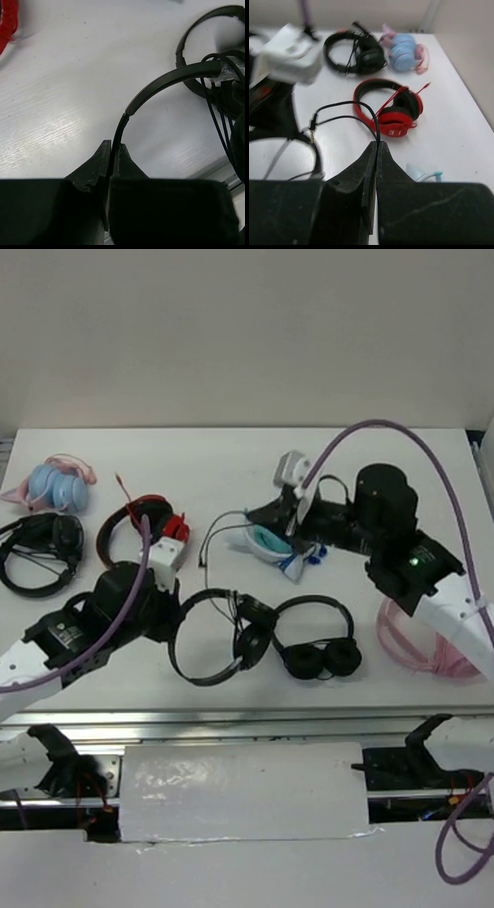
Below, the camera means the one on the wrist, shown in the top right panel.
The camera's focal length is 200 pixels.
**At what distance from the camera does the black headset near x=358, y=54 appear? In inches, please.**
22.7 inches

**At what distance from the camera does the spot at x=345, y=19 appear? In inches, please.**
28.3 inches

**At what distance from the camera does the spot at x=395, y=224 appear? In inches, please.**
1.2 inches

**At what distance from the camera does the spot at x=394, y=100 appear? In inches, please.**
21.4 inches

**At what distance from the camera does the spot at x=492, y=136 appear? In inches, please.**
24.1 inches

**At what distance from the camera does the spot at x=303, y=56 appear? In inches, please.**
7.3 inches

